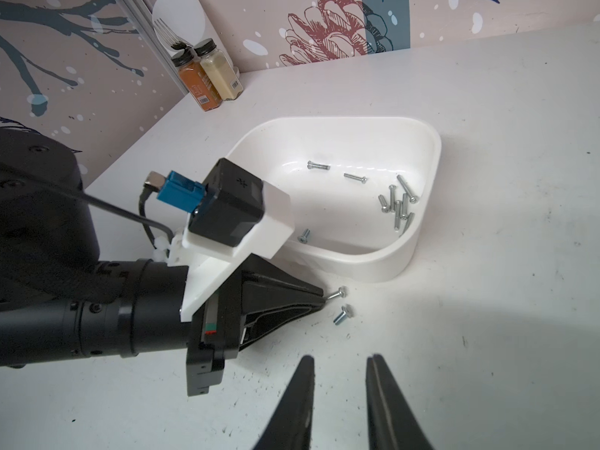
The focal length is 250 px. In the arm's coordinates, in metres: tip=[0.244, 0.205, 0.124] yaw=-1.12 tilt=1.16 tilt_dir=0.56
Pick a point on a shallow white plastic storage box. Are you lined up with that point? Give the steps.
Shallow white plastic storage box: at (370, 269)
Going straight down, the gripper lands at: (379, 405)
Gap right in the image ~ 0.007 m (measured in the arm's xy plane; from this camera angle, the point appears left of the landing spot)
Gap up in the image ~ 0.082 m
Image right, in the arm's axes = (cos(yaw), sin(yaw)) = (cos(-1.12), sin(-1.12)) = (0.436, -0.900)
Image up, in the arm's axes = (-sin(yaw), cos(yaw)) = (0.900, 0.436)
Move = gap right * image right + gap up * image up = 0.007 * (0.436, -0.900) + 0.082 * (0.900, 0.436) = (0.077, 0.029) m
Goal = tip + move = (0.244, 0.205) + (0.077, 0.029) = (0.321, 0.234) m
Length of the move = sqrt(0.077**2 + 0.029**2) = 0.082 m
Lined up (within 0.02 m)? 0.082 >= 0.02, so no
